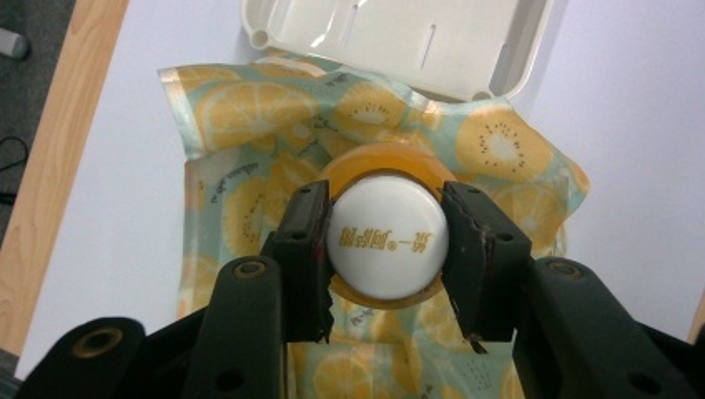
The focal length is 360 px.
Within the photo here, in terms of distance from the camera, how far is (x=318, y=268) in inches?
3.13

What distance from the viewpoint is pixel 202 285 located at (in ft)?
0.65

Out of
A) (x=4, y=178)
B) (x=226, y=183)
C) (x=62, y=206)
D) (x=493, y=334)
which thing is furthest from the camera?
(x=4, y=178)

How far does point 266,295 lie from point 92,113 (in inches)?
14.85

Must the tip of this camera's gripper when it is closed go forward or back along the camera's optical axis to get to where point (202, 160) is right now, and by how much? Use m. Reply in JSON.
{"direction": "forward", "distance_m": 0.057}

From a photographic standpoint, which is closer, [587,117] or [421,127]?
[421,127]

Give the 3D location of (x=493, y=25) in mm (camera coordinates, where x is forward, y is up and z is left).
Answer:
(269, 131, -105)

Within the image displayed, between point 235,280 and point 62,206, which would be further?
point 62,206

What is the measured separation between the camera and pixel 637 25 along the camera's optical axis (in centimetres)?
25.5

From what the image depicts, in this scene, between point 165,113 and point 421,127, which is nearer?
point 421,127

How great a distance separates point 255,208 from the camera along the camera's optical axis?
206 millimetres

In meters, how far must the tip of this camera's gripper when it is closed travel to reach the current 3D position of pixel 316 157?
0.17

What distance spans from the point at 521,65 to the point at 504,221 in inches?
8.79

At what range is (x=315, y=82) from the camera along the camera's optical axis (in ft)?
0.55

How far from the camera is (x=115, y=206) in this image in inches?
12.45

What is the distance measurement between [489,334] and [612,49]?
10.81 inches

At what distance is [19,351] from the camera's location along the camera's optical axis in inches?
13.62

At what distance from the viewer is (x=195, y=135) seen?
5.94 inches

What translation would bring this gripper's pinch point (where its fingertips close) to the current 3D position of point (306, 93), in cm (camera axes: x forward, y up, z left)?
(4.9, 4.9, 3.0)

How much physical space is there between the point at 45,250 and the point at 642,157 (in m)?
0.52

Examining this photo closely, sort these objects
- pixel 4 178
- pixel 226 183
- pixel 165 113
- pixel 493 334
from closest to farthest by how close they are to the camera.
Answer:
pixel 493 334 → pixel 226 183 → pixel 165 113 → pixel 4 178

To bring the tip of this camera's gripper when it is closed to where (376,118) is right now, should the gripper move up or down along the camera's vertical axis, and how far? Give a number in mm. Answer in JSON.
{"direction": "up", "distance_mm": 43}

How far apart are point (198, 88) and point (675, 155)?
12.13 inches

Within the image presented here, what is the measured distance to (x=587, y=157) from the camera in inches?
10.23

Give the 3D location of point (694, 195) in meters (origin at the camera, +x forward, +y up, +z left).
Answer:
(0.249, 0.003, -0.237)

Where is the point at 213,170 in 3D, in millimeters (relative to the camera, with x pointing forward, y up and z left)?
(182, 15, 70)

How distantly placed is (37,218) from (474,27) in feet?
1.43
